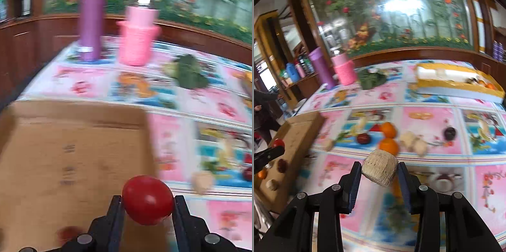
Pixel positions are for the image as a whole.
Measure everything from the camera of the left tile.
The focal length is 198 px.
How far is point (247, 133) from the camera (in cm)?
33.4
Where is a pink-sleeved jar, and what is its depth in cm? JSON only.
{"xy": [138, 36], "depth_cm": 38.9}
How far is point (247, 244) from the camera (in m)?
0.189
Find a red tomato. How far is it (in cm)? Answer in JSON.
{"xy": [148, 200], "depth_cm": 11.0}
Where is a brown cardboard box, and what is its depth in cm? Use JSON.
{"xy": [46, 164], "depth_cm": 21.7}
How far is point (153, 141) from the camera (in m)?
0.225
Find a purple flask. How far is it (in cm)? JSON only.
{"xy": [91, 18], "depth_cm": 36.3}
